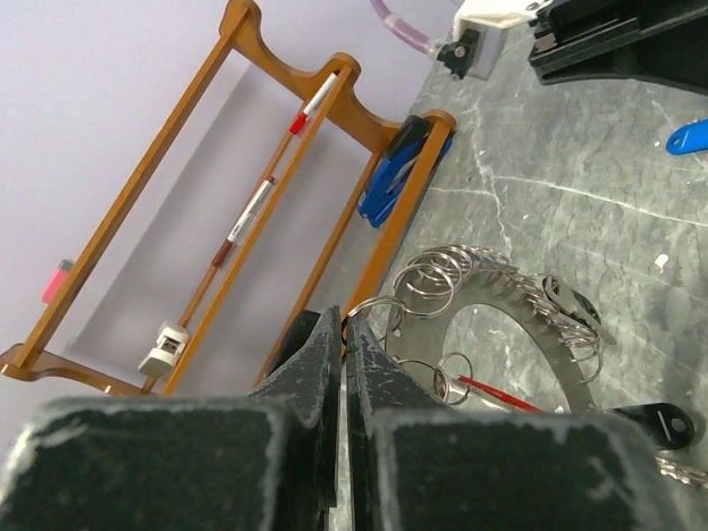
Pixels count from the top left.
Operator: Estimate the distance from the camera to the spot at <183, 53>. (in meters) A rough figure will do.
Robot: 0.60 m
Operator: Depth estimate for the spot at <527, 150>, please. (in meters) A rough figure will do.
Robot: 0.44 m
Operator: What depth would a depth sensor at the camera report for the spot at <30, 50> (meters)? A rough figure will do.
Robot: 0.52 m
